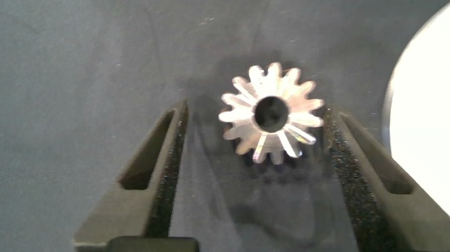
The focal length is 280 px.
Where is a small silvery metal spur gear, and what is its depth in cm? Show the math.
Position in the image: (270, 117)
Edge pixels: (269, 153), (273, 63)
Size in the image = sqrt((273 - 269)^2 + (153 - 63)^2) = 90 px
Real size: about 3.9 cm
Distance from the camera = focal length * real size / size in the image = 280 * 3.9 / 90 = 12.1 cm
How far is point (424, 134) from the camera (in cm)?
13.1
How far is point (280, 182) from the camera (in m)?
0.143
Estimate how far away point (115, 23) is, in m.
0.133
